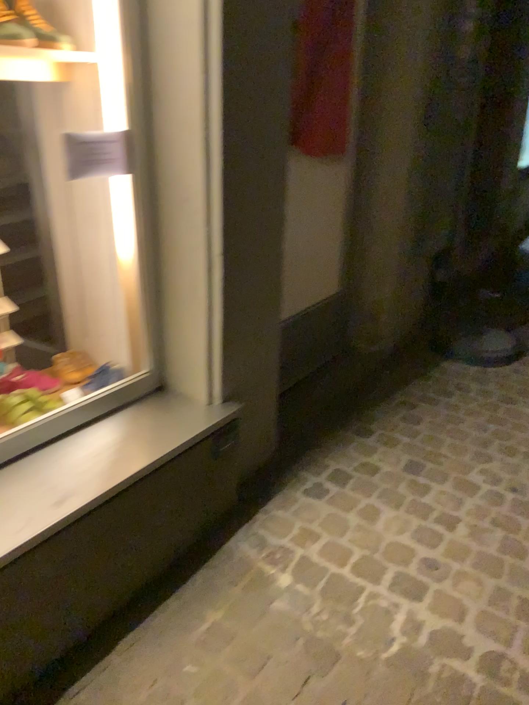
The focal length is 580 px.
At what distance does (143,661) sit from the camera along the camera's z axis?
1.48m

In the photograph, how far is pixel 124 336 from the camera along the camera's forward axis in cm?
199

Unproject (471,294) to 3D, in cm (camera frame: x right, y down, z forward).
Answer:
(127, -31, 357)

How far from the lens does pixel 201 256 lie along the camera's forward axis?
1.68 m

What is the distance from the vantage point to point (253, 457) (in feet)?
7.05

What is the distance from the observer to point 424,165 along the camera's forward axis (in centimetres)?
281

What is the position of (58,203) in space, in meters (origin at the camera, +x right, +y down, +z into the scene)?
(-0.71, -0.48, 2.00)

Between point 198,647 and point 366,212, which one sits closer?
point 198,647

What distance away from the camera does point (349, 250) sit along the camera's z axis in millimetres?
3037

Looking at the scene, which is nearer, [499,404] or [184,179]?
[184,179]

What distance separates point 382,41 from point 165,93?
4.88ft

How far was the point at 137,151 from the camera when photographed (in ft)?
5.44

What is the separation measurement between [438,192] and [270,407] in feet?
4.90

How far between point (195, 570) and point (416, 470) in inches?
36.1

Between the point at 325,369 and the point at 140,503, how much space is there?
1562 mm

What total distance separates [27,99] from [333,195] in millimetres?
1451

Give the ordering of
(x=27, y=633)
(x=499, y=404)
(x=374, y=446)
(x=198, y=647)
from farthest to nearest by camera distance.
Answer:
1. (x=499, y=404)
2. (x=374, y=446)
3. (x=198, y=647)
4. (x=27, y=633)

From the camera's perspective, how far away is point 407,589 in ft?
5.53

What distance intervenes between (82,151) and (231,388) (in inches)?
33.8

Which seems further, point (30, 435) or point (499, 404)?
point (499, 404)

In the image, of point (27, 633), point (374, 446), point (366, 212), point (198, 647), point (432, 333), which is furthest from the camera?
point (432, 333)

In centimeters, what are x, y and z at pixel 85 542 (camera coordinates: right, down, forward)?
(-44, 49, 145)

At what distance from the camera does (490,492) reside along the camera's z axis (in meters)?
2.05
